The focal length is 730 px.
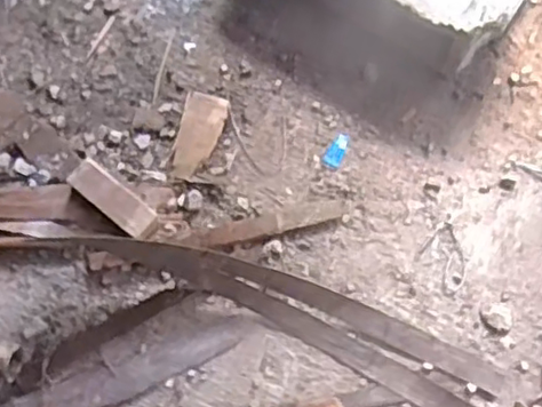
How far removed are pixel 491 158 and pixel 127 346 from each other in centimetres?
55.5

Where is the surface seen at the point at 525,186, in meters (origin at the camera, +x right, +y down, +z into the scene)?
(0.348, -0.022, 0.998)

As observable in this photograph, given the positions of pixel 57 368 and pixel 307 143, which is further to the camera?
pixel 307 143

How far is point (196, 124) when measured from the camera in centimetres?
102.5

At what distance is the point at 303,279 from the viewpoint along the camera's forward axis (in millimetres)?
969

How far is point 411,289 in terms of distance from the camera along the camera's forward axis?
0.964 m

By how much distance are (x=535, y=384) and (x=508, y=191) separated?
26.1 cm

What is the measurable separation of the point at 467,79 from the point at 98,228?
0.550m

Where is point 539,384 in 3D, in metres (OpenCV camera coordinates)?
(0.345, 0.233, 0.922)

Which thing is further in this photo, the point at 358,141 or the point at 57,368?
the point at 358,141

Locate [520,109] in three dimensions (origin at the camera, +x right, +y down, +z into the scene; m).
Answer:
(0.352, -0.132, 1.036)

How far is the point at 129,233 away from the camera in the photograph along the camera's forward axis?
0.941 metres

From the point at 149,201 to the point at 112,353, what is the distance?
0.677ft

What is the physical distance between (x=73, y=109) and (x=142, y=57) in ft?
0.401

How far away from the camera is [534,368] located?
3.044 feet

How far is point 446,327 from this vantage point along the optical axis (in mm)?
951

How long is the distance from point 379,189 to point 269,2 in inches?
12.64

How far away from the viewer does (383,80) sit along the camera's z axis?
3.390ft

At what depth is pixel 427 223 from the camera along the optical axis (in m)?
0.989

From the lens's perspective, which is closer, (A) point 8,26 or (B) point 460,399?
(B) point 460,399

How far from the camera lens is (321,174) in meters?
1.008
